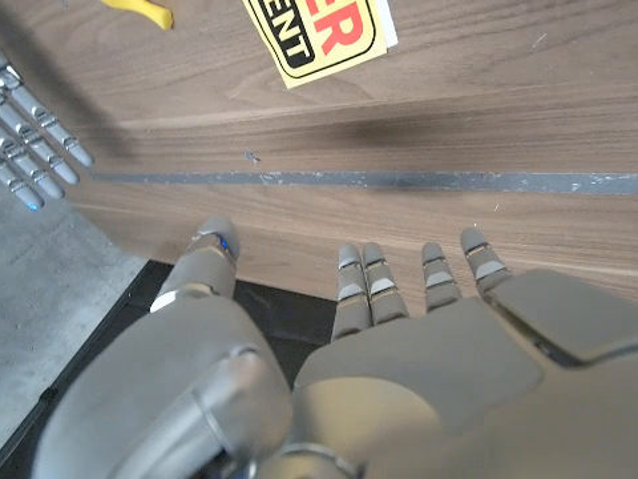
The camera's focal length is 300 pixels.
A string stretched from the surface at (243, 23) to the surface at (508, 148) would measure 0.240 metres.
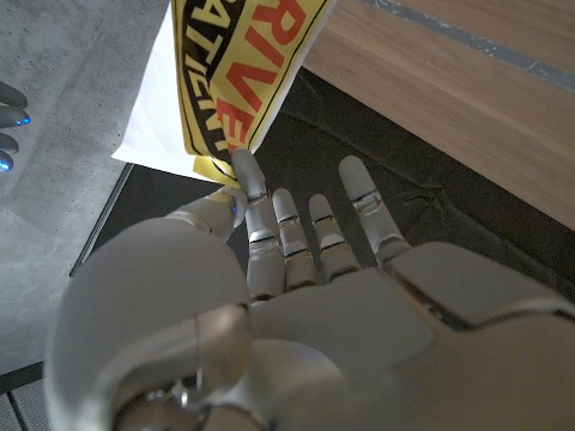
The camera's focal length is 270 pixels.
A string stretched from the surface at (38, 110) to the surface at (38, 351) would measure 1.010 metres.
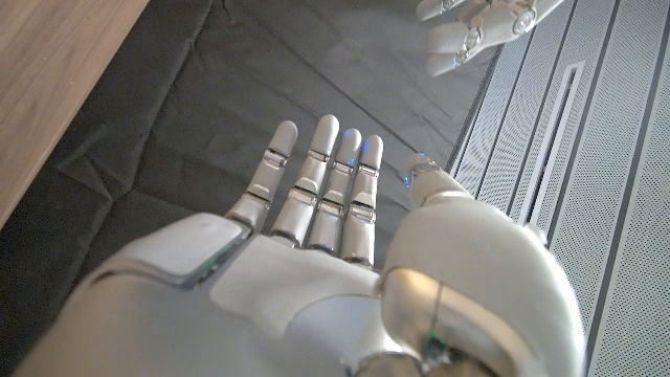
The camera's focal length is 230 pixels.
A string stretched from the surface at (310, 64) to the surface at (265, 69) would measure 0.106 metres.
